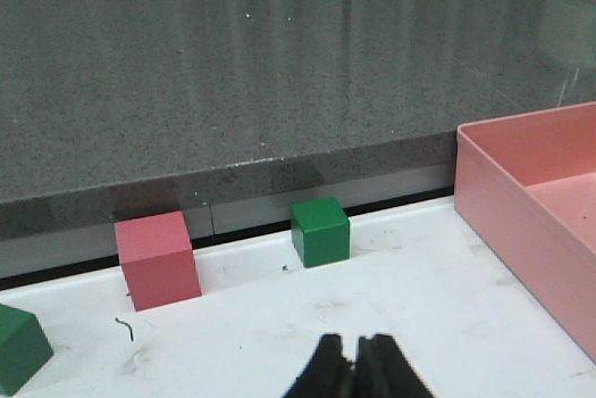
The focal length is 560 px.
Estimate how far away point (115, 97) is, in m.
0.628
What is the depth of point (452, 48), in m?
0.793
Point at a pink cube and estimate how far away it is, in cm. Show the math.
Pixel: (153, 243)
Edges: (146, 217), (167, 302)
Size in the image = √((167 − 146)² + (302 − 217)²) = 88 px
Physical size ≈ 8.0 cm
Distance = focal length × physical size / size in the image = 560 × 8.0 / 88 = 50.9 cm
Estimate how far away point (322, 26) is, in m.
0.843
